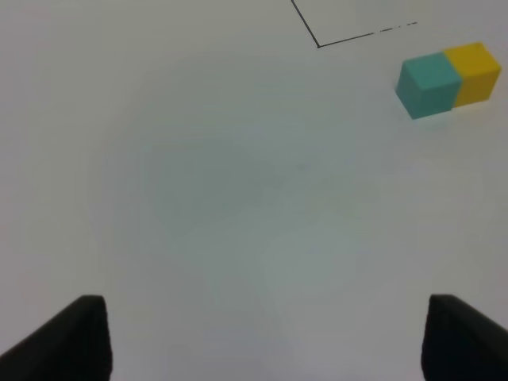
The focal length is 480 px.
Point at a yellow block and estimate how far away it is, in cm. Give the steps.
Pixel: (479, 69)
Edge pixels: (469, 45), (481, 101)
Size in the image = √((481 - 469)² + (101 - 45)²) = 57 px
Actual size ≈ 5.4 cm
Depth = focal length · actual size / size in the image = 480 · 5.4 / 57 = 45.5 cm
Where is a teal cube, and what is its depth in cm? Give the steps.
Pixel: (429, 85)
Edge pixels: (396, 93), (461, 77)
Size in the image = √((461 - 396)² + (93 - 77)²) = 67 px
Actual size ≈ 6.1 cm
Depth = focal length · actual size / size in the image = 480 · 6.1 / 67 = 43.7 cm
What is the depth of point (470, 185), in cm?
41.8
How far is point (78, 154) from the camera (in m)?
0.467
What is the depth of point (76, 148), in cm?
47.1
